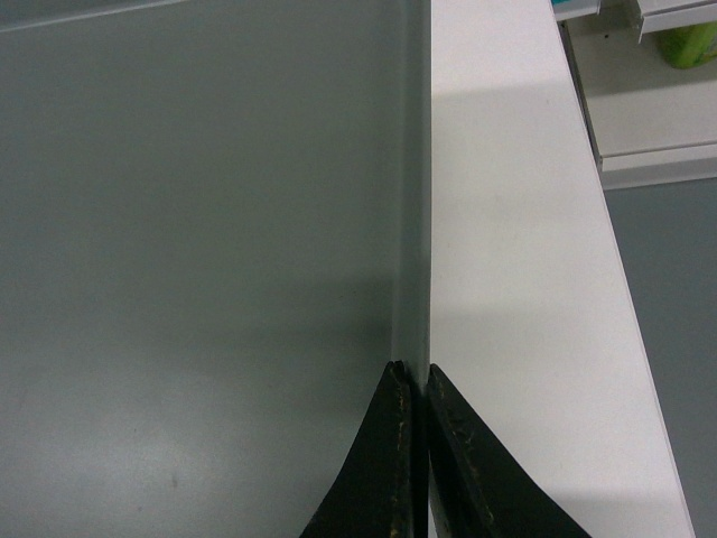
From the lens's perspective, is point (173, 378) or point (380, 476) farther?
point (173, 378)

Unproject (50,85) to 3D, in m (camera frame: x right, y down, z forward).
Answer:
(-0.117, -0.072, 0.166)

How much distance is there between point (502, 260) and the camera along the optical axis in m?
0.224

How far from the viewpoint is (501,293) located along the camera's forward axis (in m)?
0.218

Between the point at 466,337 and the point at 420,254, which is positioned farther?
the point at 466,337

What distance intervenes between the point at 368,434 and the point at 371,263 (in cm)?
5.4

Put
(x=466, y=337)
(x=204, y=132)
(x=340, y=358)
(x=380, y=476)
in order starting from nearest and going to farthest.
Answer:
(x=380, y=476) < (x=340, y=358) < (x=204, y=132) < (x=466, y=337)

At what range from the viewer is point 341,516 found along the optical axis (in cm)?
6.1

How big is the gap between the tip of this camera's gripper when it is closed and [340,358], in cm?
1.9

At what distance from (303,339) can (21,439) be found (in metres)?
0.080

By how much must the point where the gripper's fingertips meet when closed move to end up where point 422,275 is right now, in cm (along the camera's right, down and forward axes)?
(0.5, -2.4, 1.2)

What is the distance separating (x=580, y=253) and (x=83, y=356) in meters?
0.207

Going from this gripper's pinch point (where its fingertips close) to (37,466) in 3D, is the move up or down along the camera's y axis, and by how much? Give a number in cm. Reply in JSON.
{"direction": "down", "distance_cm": 2.6}

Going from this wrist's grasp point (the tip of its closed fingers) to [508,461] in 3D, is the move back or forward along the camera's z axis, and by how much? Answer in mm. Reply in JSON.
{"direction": "back", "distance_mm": 29}

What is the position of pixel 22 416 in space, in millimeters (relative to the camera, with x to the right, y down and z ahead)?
(-93, 37, 121)

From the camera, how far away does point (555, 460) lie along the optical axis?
0.186 metres

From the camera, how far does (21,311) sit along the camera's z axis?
133mm

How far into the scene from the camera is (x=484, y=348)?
0.688 feet

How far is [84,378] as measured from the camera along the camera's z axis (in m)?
0.122

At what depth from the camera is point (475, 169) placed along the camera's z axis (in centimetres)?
24.8

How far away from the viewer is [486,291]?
0.722 feet

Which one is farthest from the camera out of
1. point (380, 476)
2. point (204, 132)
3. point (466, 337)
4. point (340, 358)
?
point (466, 337)

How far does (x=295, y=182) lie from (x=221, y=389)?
0.203ft

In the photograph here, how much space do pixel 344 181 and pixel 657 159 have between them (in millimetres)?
973

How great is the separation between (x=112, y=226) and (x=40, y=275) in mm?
26

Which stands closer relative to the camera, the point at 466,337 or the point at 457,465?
the point at 457,465

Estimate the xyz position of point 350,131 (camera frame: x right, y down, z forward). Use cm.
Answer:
(-0.5, -4.5, 13.6)
